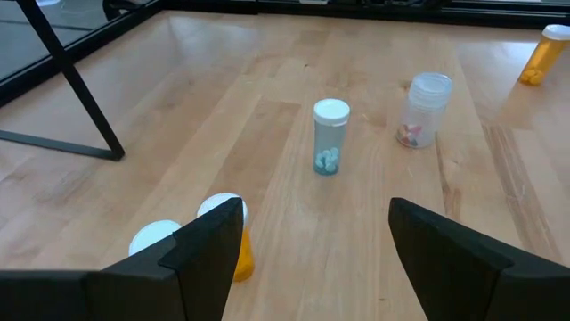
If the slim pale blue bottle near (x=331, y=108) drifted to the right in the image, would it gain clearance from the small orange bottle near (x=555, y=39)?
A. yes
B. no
B. no
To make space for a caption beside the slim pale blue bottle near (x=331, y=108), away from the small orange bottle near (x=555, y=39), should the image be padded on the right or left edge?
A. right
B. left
B. left
